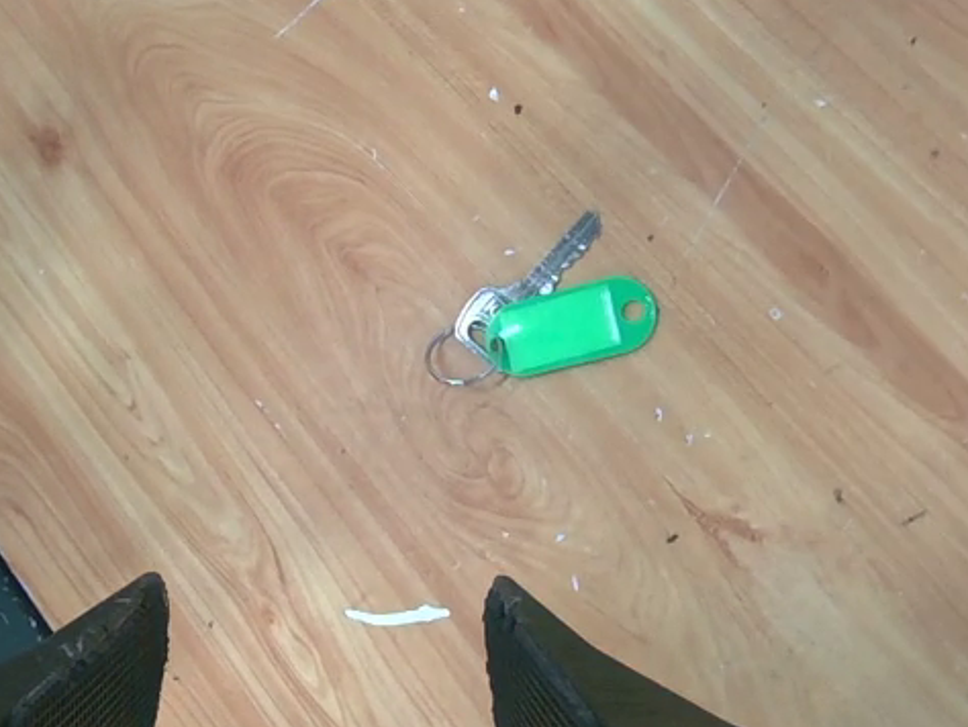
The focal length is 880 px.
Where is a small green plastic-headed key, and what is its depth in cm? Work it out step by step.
Position in the image: (581, 325)
Edge pixels: (486, 348), (657, 305)
Apparent span = sqrt((657 - 486)^2 + (348 - 305)^2) = 176 px
True span ≈ 4.9 cm
Depth = focal length * true span / apparent span = 880 * 4.9 / 176 = 24.5 cm
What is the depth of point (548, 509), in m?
0.261
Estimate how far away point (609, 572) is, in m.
0.256
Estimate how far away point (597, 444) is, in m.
0.256
